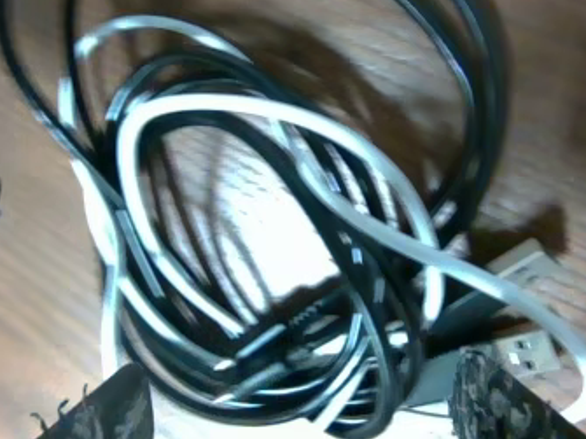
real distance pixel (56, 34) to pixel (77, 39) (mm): 8
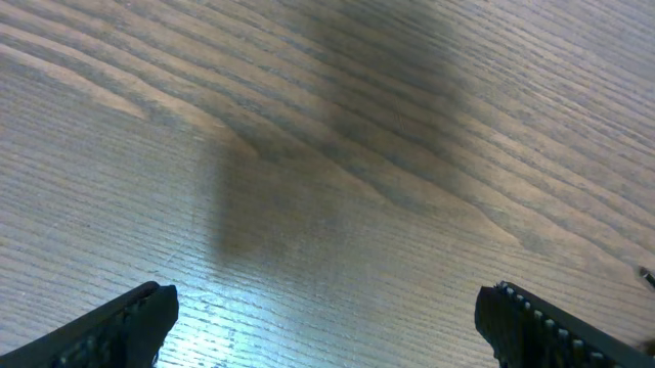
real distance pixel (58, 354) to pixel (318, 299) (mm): 133
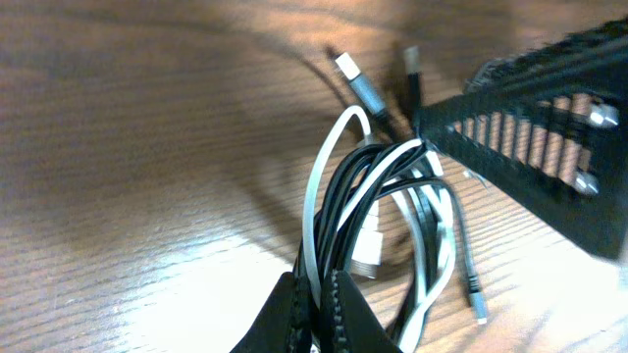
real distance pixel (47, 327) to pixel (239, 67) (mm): 130
